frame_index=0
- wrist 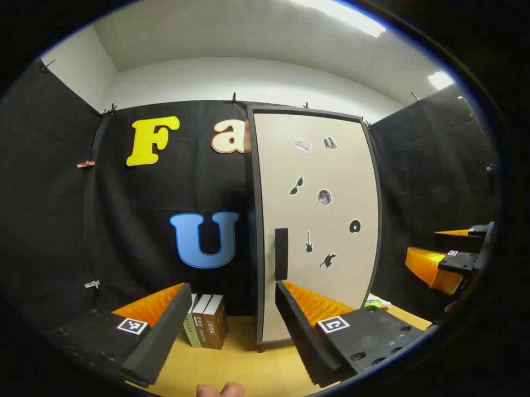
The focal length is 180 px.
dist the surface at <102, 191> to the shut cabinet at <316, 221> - 90.0 centimeters.
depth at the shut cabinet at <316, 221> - 41.3 centimeters.
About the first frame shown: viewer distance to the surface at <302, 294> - 12.3 centimeters.
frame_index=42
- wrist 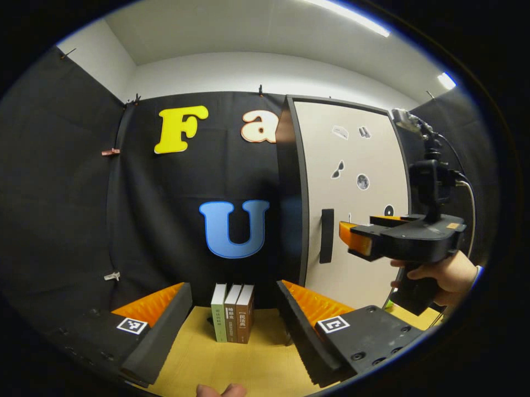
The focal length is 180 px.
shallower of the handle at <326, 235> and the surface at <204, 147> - The handle at <326, 235>.
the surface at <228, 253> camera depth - 76.3 centimeters.
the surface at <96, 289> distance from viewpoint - 37.5 centimeters.
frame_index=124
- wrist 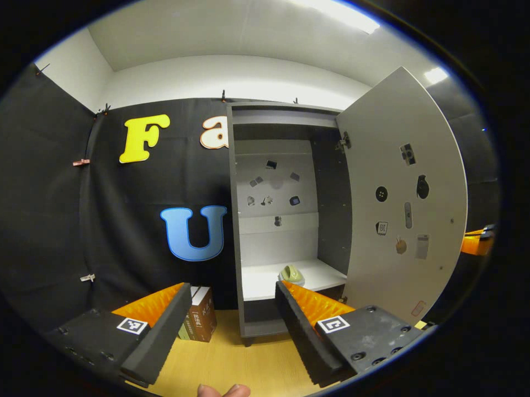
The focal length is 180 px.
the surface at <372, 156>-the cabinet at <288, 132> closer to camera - The surface at <372, 156>.
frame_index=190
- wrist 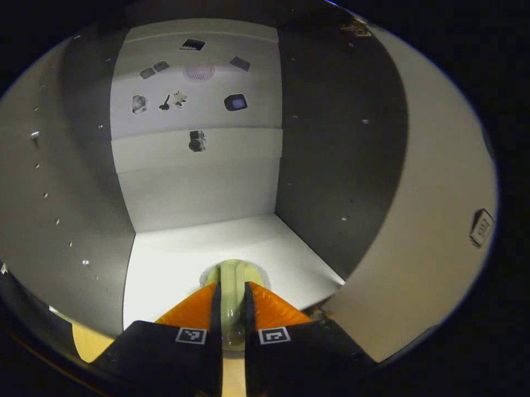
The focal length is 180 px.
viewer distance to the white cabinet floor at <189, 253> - 29.0 centimeters.
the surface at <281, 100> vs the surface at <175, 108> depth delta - 8.2 centimeters.
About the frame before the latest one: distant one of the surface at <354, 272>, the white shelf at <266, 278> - The white shelf at <266, 278>.
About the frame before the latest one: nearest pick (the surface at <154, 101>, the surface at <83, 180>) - The surface at <83, 180>.
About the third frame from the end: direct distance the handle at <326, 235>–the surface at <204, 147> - 69.3 centimeters.
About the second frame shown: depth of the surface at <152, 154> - 69.6 centimeters.
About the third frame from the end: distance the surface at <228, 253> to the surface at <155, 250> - 34.6 centimeters.
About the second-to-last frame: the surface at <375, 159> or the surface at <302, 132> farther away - The surface at <302, 132>.
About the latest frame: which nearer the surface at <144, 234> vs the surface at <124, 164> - The surface at <124, 164>.
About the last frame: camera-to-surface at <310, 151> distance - 30.6 centimeters.
